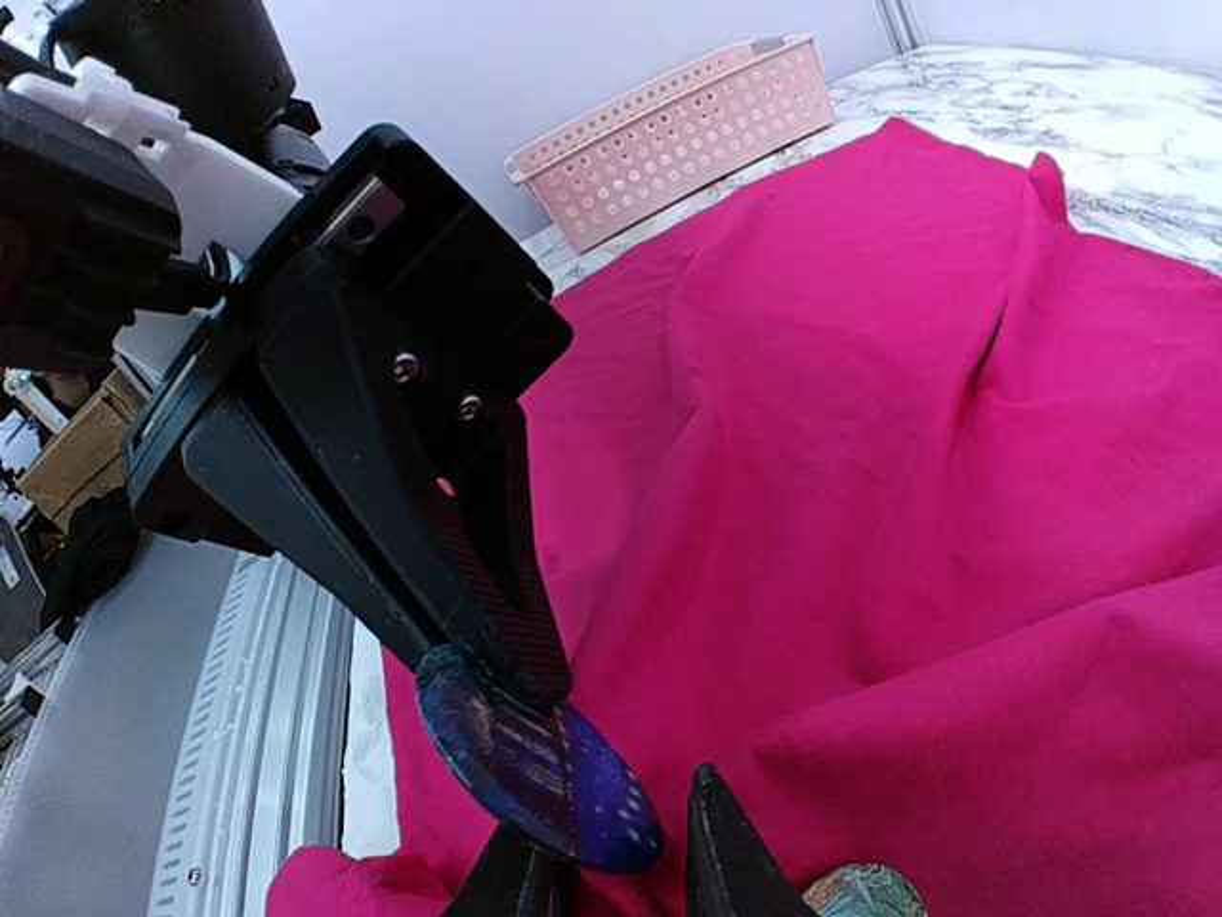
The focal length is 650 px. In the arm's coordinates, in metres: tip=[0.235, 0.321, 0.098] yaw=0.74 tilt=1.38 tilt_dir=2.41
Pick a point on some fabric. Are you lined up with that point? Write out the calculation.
Fabric: pixel (875, 434)
Going straight down, the gripper lands at: (621, 791)
Error right in the image ≈ 0.070 m
Error up in the image ≈ 0.136 m
Image right, in the arm's axes = (cos(yaw), sin(yaw)) = (cos(0.74), sin(0.74)) = (0.738, 0.674)
Image up, in the arm's axes = (-sin(yaw), cos(yaw)) = (-0.674, 0.738)
Move = error right × image right + error up × image up = 0.070 × (0.738, 0.674) + 0.136 × (-0.674, 0.738) = (-0.040, 0.148) m
New position = tip + move = (0.235, 0.321) + (-0.040, 0.148) = (0.195, 0.469) m
Length of the move = √((-0.040)² + 0.148²) = 0.153 m
Lined up (within 0.02 m)? 0.153 ≥ 0.02, so no
